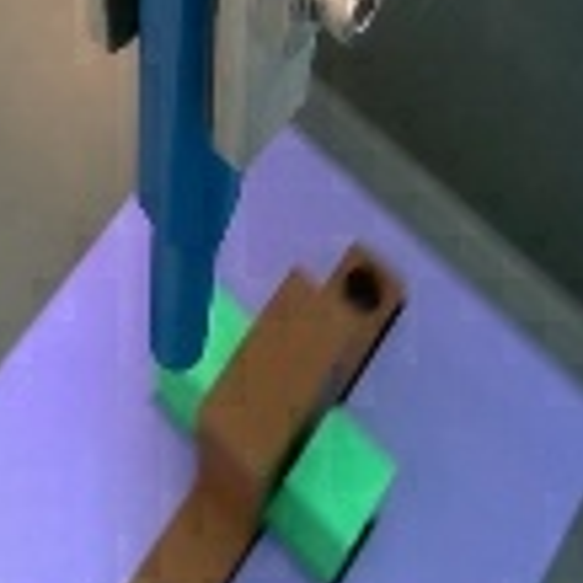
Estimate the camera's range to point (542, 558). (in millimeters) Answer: 383 mm
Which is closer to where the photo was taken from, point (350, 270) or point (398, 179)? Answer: point (350, 270)
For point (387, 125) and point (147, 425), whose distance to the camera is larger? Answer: point (387, 125)
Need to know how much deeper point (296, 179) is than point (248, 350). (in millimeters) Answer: 117 mm
